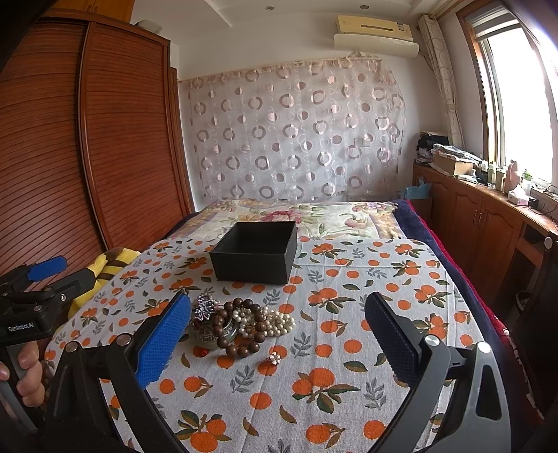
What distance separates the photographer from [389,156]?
186.7 cm

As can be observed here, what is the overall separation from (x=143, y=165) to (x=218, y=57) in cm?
169.2

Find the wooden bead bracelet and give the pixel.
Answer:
(240, 344)

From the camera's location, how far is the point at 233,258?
0.332 meters

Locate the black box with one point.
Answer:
[256,253]

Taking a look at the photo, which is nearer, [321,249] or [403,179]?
[321,249]

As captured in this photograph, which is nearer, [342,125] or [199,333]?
[199,333]

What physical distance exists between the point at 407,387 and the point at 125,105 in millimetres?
1422

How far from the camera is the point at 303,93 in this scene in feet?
5.809

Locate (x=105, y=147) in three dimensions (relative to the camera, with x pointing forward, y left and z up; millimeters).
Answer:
(713, 819, 417)

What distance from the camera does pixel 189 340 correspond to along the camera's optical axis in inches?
9.61

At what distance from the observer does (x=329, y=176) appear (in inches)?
82.83

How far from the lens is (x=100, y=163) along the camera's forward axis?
700mm

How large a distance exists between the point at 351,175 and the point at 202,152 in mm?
1631

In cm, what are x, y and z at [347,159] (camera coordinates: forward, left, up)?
(199.5, -69.7, 76.2)

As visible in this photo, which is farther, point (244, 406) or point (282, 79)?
point (282, 79)

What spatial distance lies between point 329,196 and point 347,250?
188.1cm

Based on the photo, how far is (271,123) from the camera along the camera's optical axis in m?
1.959

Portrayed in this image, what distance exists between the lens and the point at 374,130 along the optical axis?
5.869 ft
